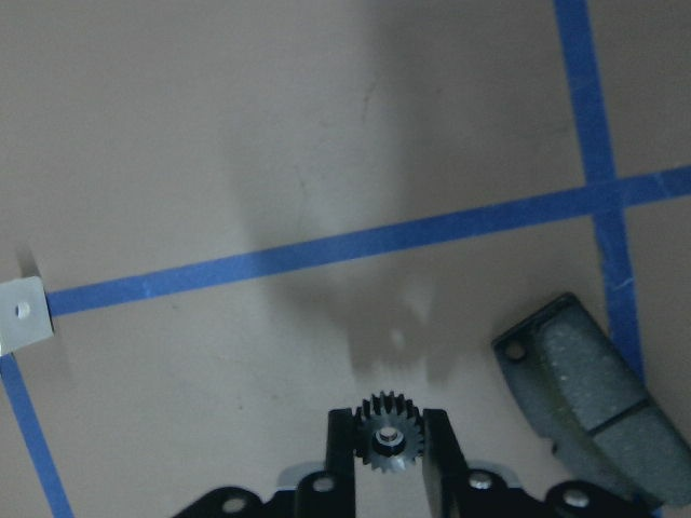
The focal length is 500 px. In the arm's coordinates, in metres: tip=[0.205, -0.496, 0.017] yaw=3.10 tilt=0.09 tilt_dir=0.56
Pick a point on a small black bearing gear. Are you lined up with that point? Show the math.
Small black bearing gear: at (389, 440)
Spot straight below the gripper: (387, 440)
Error right in the image ~ 0.001 m
Error up in the image ~ 0.008 m
Image right, in the arm's axes = (cos(yaw), sin(yaw)) = (cos(3.10), sin(3.10)) = (-0.999, 0.042)
Image up, in the arm's axes = (-sin(yaw), cos(yaw)) = (-0.042, -0.999)
Move = error right * image right + error up * image up = 0.001 * (-0.999, 0.042) + 0.008 * (-0.042, -0.999) = (-0.001, -0.008) m
Goal = tip + move = (0.205, -0.496) + (-0.001, -0.008) = (0.204, -0.504) m
Length of the move = sqrt((-0.001)**2 + (-0.008)**2) = 0.008 m
Lined up (within 0.02 m)? 0.008 < 0.02, so yes
